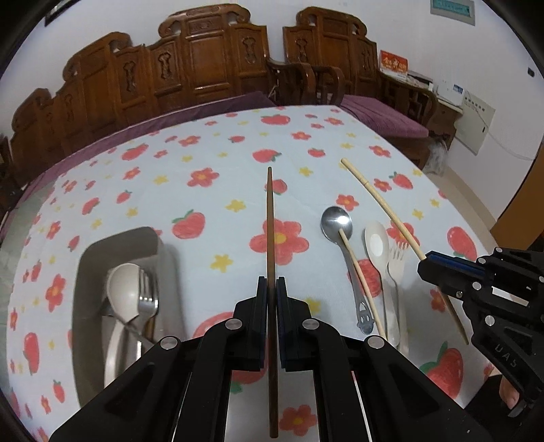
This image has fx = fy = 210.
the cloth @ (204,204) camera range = 0.30m
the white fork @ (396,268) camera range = 0.23m
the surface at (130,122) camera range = 0.89m
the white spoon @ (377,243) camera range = 0.24m
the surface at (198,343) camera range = 0.07m
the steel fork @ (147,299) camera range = 0.19m
